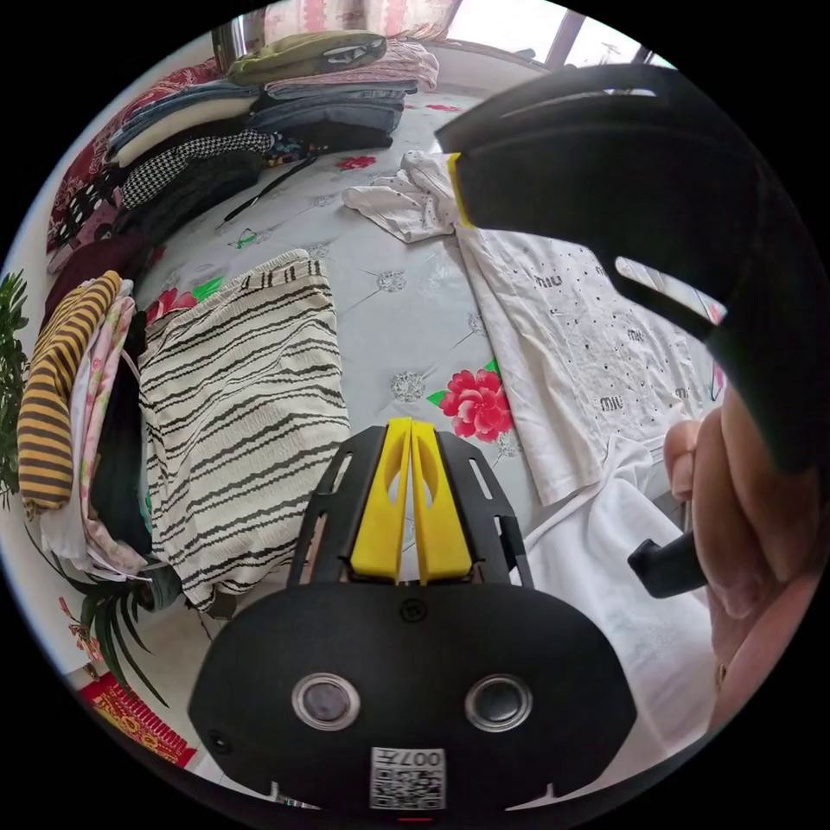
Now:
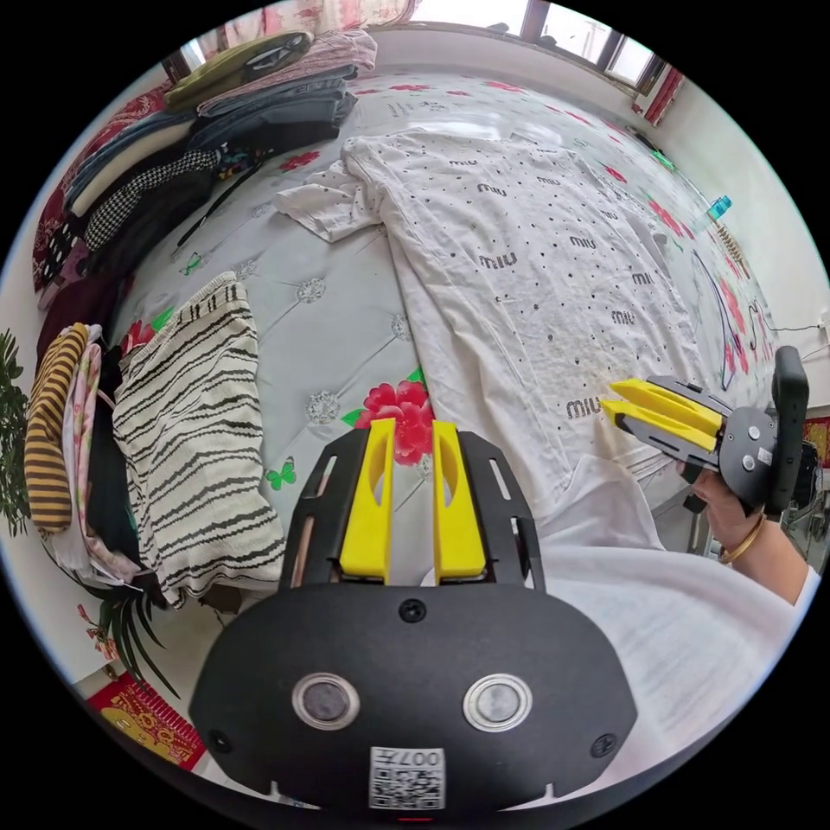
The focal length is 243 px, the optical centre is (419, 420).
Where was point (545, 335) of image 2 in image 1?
[583, 344]
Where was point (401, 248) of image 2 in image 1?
[474, 259]
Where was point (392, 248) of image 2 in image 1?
[465, 257]
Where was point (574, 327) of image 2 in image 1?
[603, 340]
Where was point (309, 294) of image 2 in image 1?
[389, 284]
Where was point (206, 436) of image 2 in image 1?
[299, 398]
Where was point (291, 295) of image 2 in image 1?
[371, 282]
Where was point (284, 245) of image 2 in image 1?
[357, 236]
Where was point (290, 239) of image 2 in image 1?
[362, 232]
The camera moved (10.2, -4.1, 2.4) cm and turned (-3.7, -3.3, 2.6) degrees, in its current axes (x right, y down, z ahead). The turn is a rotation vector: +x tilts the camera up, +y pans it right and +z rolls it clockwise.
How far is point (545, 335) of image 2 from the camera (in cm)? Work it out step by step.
In image 1: (583, 344)
Lens distortion: too large to triangulate
Estimated depth ≈ 24.6 cm
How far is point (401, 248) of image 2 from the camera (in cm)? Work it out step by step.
In image 1: (474, 259)
Lens distortion: too large to triangulate
Estimated depth ≈ 24.5 cm
